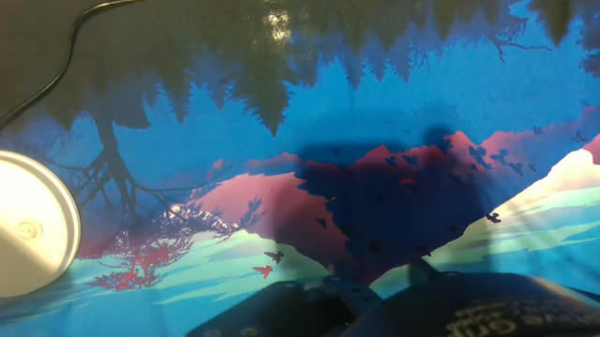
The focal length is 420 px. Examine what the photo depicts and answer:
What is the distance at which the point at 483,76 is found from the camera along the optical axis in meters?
0.41

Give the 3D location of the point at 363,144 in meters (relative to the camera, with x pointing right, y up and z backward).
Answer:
(0.056, 0.025, -0.417)

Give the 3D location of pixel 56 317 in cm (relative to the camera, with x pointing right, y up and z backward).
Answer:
(-26.0, -15.4, -44.3)

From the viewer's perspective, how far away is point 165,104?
401 millimetres

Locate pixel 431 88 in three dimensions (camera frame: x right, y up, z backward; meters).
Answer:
(0.121, 0.079, -0.408)

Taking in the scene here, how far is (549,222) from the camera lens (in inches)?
17.46

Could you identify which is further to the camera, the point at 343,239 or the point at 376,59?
the point at 343,239

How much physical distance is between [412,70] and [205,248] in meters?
0.27

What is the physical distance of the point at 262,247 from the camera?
0.44 metres

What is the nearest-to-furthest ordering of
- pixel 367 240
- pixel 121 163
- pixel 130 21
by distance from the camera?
pixel 130 21, pixel 121 163, pixel 367 240

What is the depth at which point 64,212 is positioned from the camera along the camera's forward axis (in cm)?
40.2

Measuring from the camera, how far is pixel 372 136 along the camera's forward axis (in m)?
0.42

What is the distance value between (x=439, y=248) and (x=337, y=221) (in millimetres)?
111

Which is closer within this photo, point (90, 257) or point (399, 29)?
point (399, 29)

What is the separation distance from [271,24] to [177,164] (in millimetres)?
160

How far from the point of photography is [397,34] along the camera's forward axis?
1.298 ft

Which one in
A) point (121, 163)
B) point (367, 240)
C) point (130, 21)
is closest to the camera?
point (130, 21)

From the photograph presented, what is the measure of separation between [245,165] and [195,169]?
0.159ft

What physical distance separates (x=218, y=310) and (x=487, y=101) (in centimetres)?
34.6

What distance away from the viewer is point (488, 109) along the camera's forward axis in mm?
414

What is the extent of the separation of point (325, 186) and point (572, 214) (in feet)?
0.85

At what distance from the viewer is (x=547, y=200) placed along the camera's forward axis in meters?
0.44

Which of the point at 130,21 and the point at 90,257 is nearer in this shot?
the point at 130,21
